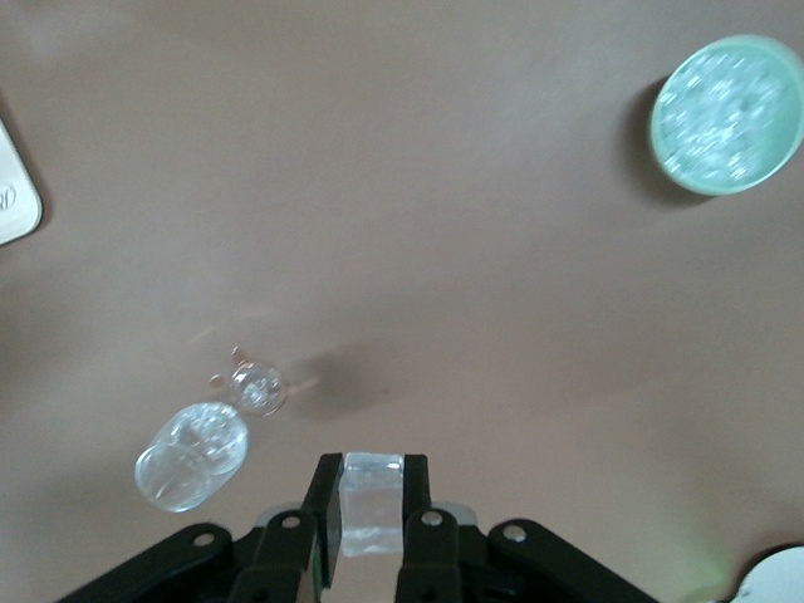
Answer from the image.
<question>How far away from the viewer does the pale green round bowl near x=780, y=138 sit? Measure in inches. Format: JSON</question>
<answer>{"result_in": 17.7}</answer>
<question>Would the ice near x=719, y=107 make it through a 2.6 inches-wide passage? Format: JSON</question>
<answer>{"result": false}</answer>
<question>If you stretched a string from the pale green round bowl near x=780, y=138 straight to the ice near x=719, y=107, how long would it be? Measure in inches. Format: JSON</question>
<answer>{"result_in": 2.4}</answer>
